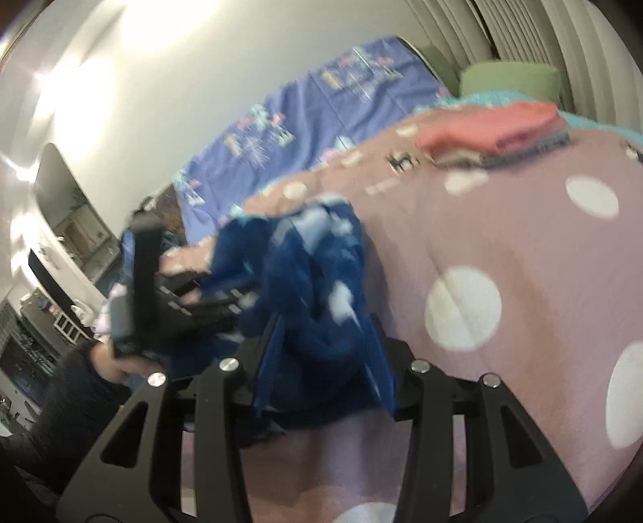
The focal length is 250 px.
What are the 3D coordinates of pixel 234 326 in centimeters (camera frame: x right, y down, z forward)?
(-7.5, 6.0, 19.6)

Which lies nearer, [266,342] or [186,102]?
[266,342]

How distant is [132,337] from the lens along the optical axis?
0.14m

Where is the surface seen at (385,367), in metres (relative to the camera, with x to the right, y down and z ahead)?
(0.022, 0.040, 0.080)

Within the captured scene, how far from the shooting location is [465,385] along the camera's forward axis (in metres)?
0.07

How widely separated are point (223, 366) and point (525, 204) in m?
0.28

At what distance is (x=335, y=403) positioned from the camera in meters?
0.18

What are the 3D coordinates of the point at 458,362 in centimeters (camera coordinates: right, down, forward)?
(9.7, 7.6, 14.6)

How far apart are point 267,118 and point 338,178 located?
0.65 meters

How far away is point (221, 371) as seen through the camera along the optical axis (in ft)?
0.23

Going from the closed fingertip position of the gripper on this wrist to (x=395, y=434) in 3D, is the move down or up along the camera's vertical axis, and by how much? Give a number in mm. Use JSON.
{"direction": "down", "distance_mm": 91}

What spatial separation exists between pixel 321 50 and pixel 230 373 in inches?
56.13

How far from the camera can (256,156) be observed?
3.586ft

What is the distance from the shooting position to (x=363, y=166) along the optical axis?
0.65 metres

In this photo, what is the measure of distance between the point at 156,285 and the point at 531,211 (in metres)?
0.34

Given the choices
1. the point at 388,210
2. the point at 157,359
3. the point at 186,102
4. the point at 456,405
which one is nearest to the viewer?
the point at 456,405

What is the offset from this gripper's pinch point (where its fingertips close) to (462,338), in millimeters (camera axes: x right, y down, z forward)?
(104, 25, 27)

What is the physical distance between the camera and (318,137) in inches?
40.12

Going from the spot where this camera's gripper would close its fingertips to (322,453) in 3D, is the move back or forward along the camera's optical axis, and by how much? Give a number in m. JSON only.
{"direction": "forward", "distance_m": 0.024}

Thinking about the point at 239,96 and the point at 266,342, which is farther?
the point at 239,96

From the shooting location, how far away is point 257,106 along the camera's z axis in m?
1.03

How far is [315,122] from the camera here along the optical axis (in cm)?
100.9

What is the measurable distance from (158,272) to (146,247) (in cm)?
2.3

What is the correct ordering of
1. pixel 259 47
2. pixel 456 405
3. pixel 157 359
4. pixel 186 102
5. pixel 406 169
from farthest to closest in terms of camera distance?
1. pixel 186 102
2. pixel 259 47
3. pixel 406 169
4. pixel 157 359
5. pixel 456 405

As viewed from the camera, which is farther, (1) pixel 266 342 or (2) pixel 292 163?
(2) pixel 292 163

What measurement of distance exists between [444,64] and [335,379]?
1.41m

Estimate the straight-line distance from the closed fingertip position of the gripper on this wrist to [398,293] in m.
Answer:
0.12
